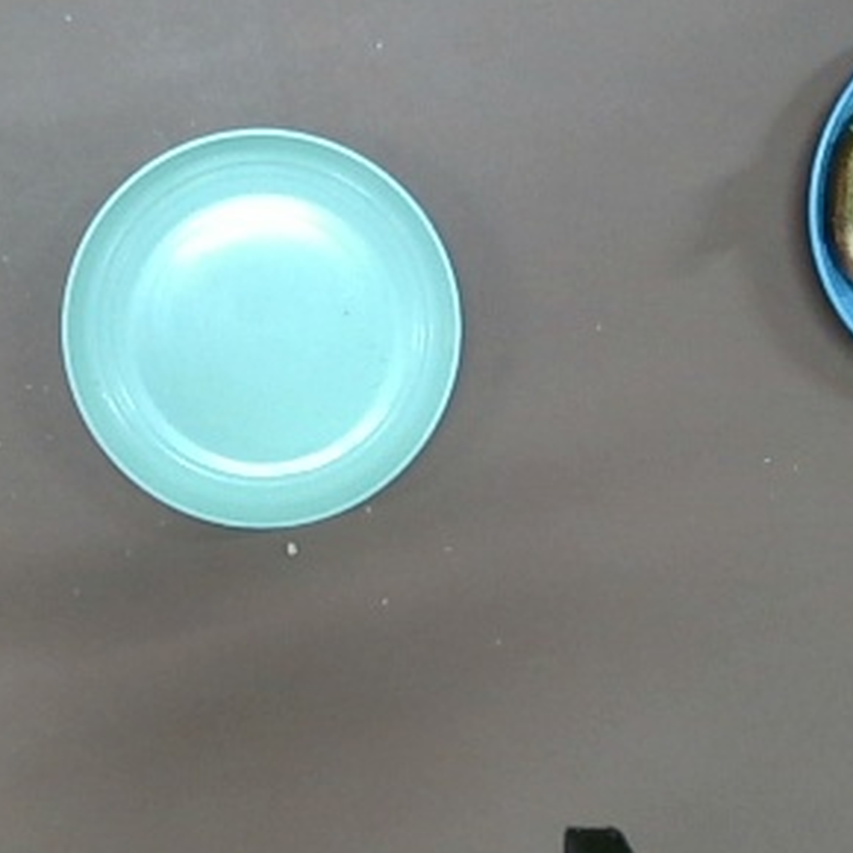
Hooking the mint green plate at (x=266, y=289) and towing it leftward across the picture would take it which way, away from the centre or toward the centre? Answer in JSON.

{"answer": "away from the centre"}

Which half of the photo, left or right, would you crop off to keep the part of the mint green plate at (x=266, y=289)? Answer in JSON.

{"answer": "right"}

